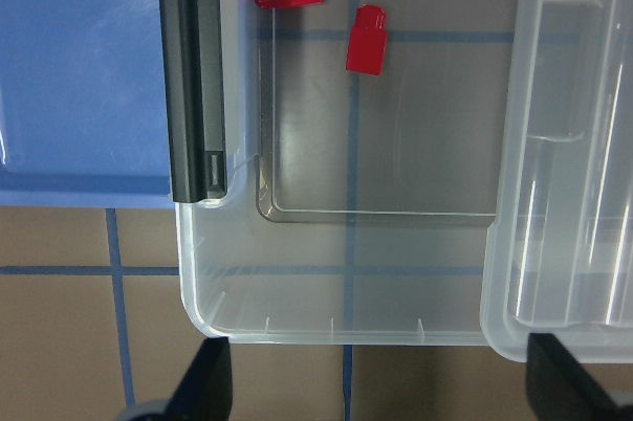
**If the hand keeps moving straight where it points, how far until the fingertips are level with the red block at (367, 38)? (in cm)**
approx. 27.0 centimeters

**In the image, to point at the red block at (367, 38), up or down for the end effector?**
up

